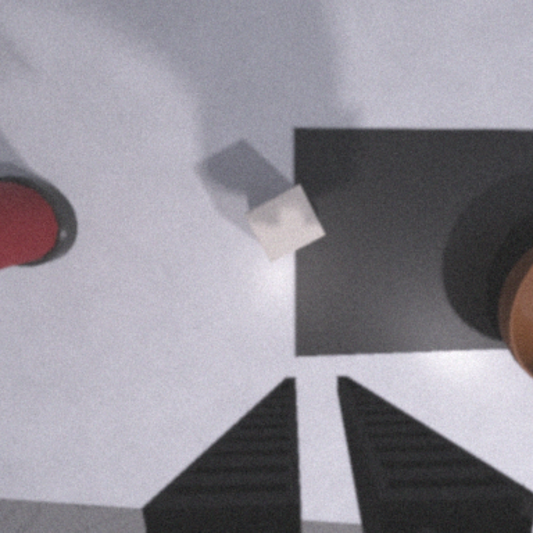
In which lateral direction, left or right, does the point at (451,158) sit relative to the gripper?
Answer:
right
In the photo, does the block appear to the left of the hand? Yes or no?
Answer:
yes
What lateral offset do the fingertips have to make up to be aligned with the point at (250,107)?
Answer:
5cm left
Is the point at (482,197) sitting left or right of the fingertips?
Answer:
right
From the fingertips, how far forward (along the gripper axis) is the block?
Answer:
16cm
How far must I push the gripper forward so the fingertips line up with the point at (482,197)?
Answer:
23cm
